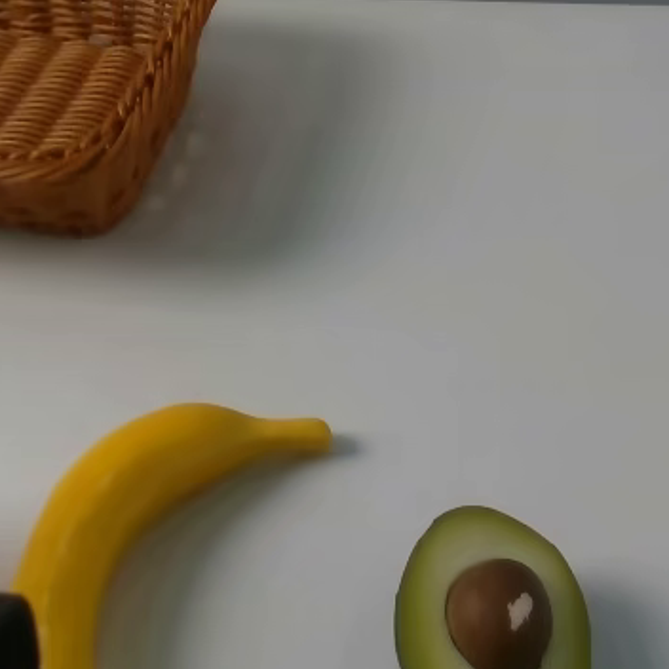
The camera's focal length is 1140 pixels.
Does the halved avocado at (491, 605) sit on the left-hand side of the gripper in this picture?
No.
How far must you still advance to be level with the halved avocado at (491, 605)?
About 200 millimeters along the axis.
